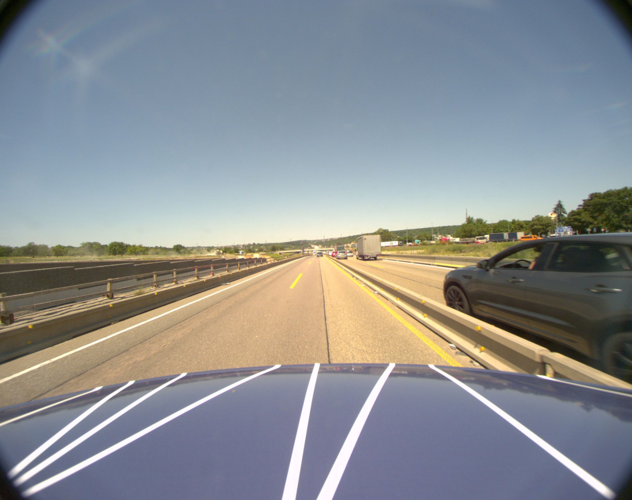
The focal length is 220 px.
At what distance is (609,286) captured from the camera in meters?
2.81

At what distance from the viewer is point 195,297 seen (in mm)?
9070

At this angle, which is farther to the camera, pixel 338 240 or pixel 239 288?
pixel 338 240

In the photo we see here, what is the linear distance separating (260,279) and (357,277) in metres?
6.17

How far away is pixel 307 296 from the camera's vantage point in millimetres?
7974

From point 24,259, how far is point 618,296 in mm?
121348

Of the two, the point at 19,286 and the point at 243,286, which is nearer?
the point at 243,286

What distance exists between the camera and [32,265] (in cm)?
6406

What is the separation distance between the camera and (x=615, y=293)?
99.5 inches

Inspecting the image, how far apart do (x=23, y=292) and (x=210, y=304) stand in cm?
3682

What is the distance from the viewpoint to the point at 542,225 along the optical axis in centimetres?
7832

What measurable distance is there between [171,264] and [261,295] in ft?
178

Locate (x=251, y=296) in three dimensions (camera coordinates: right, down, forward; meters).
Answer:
(-2.54, 1.67, 8.53)

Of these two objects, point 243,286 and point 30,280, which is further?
point 30,280

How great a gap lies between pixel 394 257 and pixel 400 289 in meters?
19.0

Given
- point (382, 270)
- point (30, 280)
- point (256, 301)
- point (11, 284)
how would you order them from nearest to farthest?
1. point (256, 301)
2. point (382, 270)
3. point (11, 284)
4. point (30, 280)

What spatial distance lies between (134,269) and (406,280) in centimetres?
4994

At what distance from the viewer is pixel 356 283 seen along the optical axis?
10.7 meters

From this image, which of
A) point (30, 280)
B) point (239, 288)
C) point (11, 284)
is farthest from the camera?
point (30, 280)

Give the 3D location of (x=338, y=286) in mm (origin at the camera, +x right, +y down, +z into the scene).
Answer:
(953, 1528, 9992)

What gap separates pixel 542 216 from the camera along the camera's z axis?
259 ft

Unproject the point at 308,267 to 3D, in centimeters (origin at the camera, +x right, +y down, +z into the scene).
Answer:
(-83, 146, 2169)

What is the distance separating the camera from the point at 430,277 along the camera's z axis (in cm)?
1185
